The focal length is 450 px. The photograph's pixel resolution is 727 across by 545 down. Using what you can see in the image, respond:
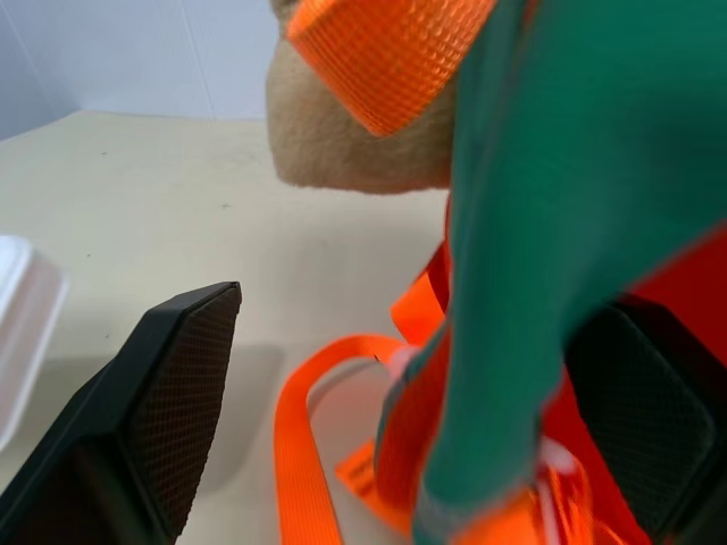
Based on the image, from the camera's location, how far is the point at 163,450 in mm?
64

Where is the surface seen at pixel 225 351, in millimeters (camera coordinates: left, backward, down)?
(27, -93, 16)

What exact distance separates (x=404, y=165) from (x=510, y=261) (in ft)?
0.172

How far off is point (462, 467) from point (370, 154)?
71 millimetres

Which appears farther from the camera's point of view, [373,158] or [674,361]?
[373,158]

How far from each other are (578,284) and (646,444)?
28 mm

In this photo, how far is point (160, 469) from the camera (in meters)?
0.064

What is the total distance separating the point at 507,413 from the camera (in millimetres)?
74

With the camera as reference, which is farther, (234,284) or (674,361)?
(234,284)

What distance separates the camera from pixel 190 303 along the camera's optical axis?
3.17 inches

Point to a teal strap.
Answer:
(534, 260)

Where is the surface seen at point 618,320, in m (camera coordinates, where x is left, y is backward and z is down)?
(-0.043, -0.074, 0.008)

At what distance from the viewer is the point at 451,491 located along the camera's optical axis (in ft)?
0.282

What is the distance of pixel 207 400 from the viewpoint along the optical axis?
81mm

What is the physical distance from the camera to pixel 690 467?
0.062 m

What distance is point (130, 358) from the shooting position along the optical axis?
66mm
